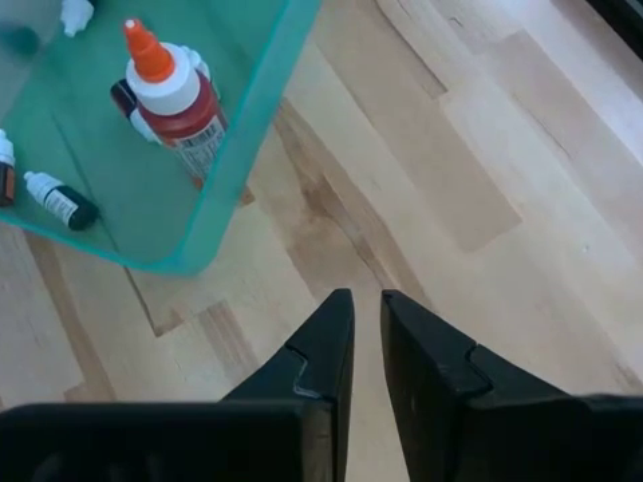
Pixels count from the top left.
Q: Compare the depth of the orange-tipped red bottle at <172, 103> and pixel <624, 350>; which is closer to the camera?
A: The orange-tipped red bottle at <172, 103>.
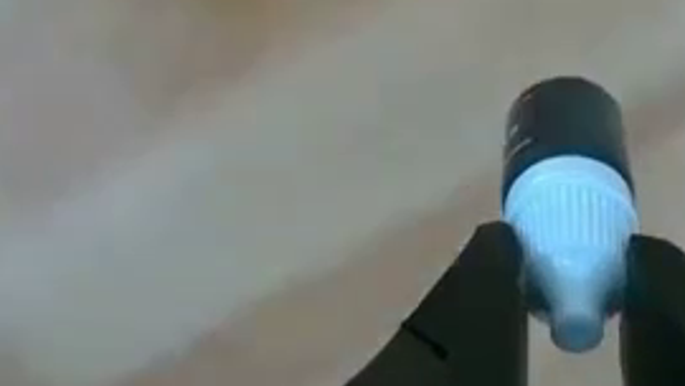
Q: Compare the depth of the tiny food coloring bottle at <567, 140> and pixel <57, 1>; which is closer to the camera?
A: The tiny food coloring bottle at <567, 140>.
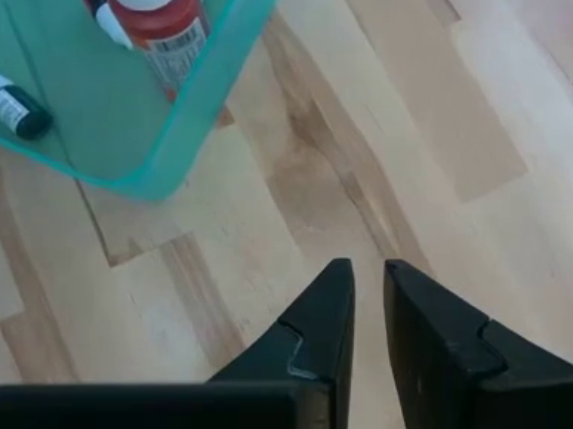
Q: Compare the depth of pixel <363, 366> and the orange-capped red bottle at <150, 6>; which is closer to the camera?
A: The orange-capped red bottle at <150, 6>.
